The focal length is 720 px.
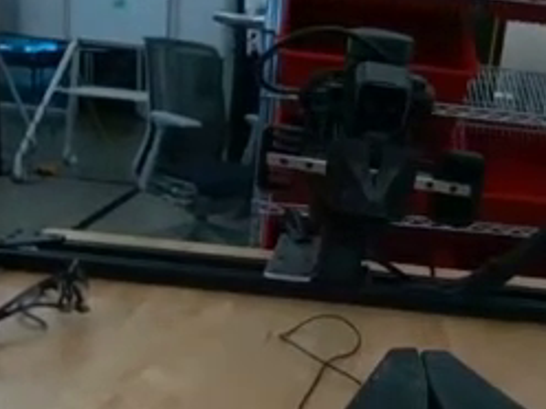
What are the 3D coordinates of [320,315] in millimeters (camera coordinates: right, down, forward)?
(49, 112, 714)

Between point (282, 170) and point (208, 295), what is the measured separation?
0.686 feet

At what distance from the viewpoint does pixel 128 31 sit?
14.861ft

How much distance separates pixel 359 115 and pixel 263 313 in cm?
23.0

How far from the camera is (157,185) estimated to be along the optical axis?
10.544ft

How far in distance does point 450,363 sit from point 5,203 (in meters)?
4.014

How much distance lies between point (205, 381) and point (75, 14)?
4363 mm

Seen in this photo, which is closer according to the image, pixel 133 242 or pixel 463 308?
pixel 463 308

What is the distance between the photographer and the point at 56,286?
2.338ft

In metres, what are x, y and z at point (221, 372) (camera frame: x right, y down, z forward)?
(-0.040, 0.136, 0.575)

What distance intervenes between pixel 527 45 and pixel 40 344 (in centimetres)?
204.2

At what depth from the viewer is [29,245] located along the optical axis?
2.707ft

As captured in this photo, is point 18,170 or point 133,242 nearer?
point 133,242

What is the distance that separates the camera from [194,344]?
0.628 m

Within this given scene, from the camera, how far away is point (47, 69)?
477.1 centimetres

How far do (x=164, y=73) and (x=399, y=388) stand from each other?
11.012ft

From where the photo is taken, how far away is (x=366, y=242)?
0.748 meters

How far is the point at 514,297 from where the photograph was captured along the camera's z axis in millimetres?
753

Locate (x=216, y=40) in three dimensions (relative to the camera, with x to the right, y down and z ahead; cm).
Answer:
(-31.8, -97.6, 445.0)

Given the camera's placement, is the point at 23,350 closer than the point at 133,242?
Yes

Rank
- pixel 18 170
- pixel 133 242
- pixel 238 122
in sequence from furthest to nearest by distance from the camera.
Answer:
1. pixel 18 170
2. pixel 238 122
3. pixel 133 242

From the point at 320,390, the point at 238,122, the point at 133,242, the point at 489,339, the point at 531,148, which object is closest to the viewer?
the point at 320,390

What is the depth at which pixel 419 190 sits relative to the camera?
59.4 centimetres
